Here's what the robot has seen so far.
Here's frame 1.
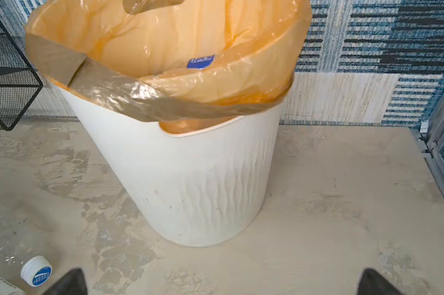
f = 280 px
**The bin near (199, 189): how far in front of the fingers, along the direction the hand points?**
0.180 meters.

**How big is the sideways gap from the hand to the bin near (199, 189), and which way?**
0.027 meters to the left.

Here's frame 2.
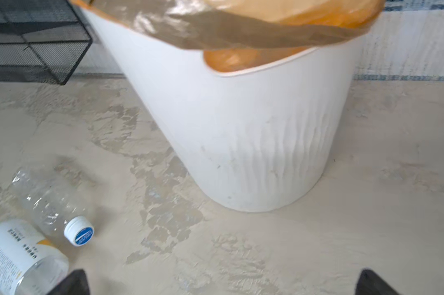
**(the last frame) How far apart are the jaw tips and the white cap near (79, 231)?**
0.340 meters.

